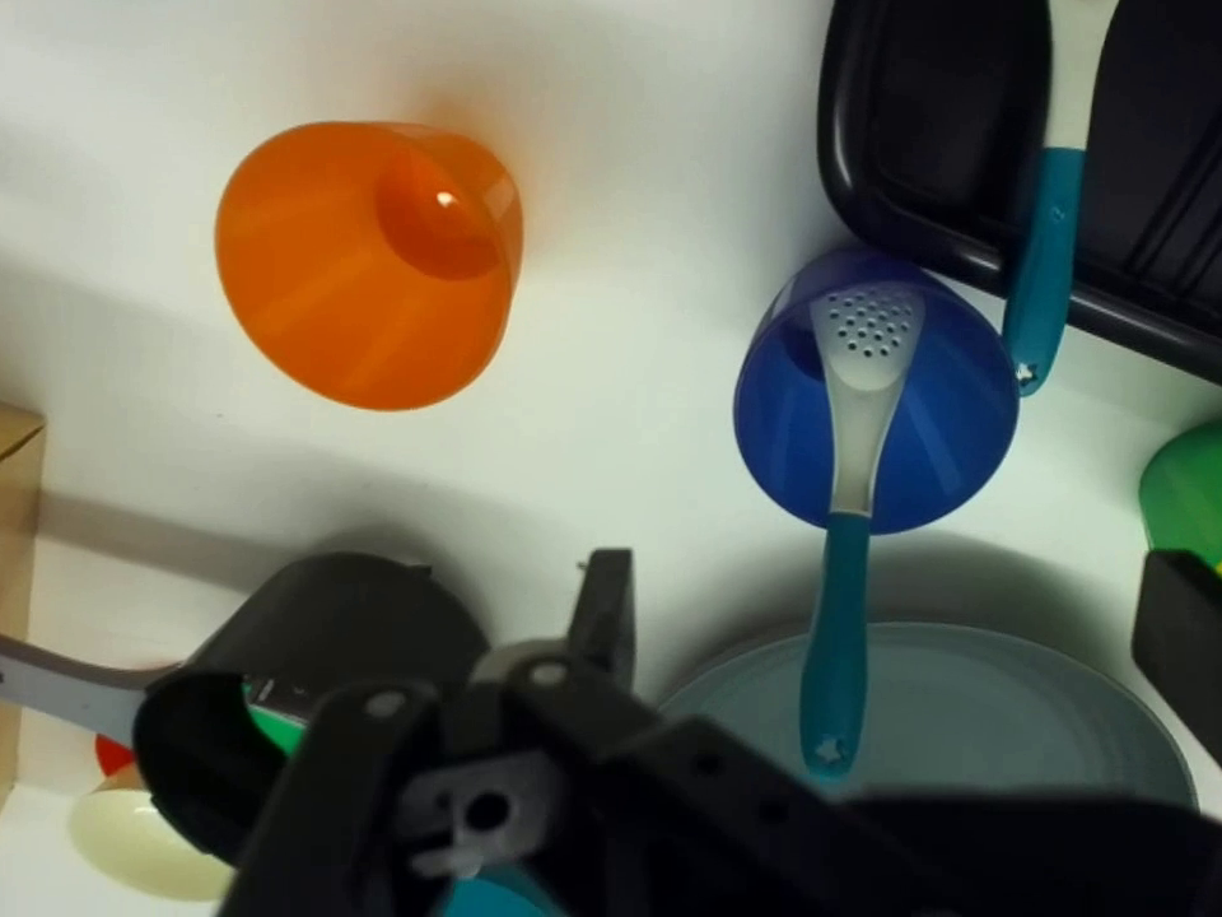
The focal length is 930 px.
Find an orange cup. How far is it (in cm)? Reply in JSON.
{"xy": [367, 268], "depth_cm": 30.6}
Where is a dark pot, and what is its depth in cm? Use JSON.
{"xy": [355, 623], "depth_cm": 33.7}
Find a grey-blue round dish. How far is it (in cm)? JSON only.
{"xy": [1017, 713], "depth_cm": 39.9}
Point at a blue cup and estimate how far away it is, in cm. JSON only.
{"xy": [951, 422], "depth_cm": 26.7}
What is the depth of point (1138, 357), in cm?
32.5
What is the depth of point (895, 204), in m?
0.280
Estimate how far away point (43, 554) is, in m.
0.395
